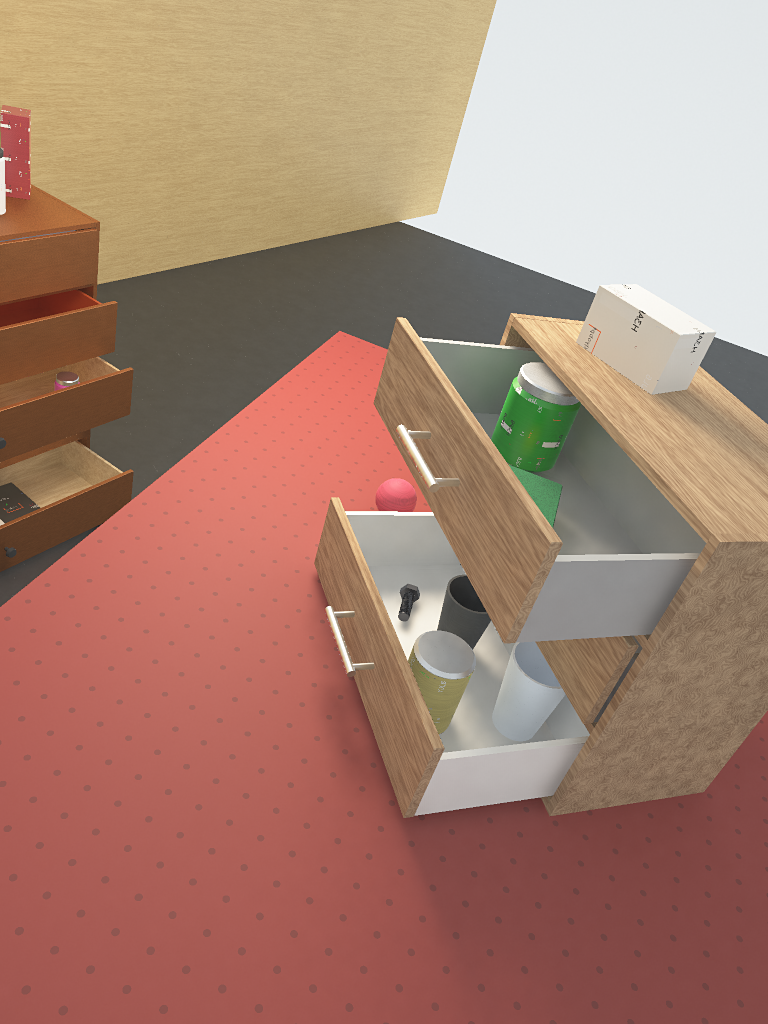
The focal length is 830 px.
Query: For this image, determine the depth of the cup at (526, 694). [millimeters] Leave out the unit.
Result: 952
Query: how about the can at (442, 673), is it farther than 500 millimetres from the camera
Result: yes
Query: How much distance separates the camera from the box at (644, 338), in millimeters? Leave out the unit.
Result: 930
